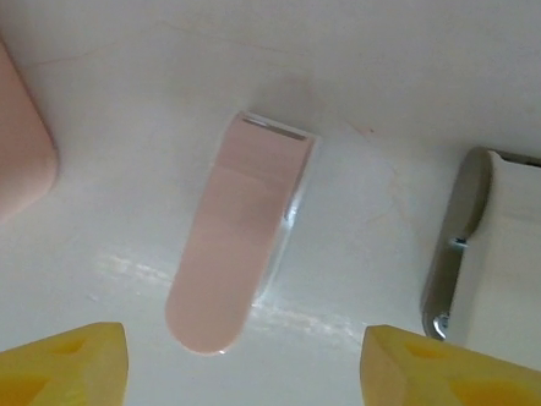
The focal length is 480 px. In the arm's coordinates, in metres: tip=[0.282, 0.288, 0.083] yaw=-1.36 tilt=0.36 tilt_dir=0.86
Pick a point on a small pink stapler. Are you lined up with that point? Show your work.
Small pink stapler: pixel (249, 204)
Spot straight below the gripper: (287, 243)
Error right in the picture ≈ -0.006 m
Error up in the picture ≈ 0.020 m
Picture right, in the arm's axes = (cos(yaw), sin(yaw)) = (cos(-1.36), sin(-1.36)) = (0.209, -0.978)
Picture up, in the arm's axes = (-sin(yaw), cos(yaw)) = (0.978, 0.209)
Move = error right · picture right + error up · picture up = -0.006 · (0.209, -0.978) + 0.020 · (0.978, 0.209) = (0.018, 0.010) m
Target = tip + move = (0.282, 0.288) + (0.018, 0.010) = (0.300, 0.298) m
Distance to move = √(0.018² + 0.010²) = 0.021 m
Lined up (within 0.02 m)? 0.021 ≥ 0.02, so no
